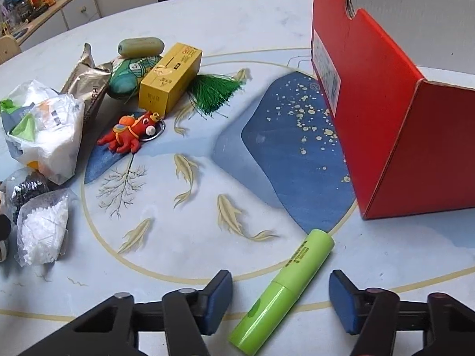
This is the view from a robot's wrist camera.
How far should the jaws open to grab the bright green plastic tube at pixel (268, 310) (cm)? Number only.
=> 1.7
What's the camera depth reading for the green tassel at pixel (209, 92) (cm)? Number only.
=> 26.2
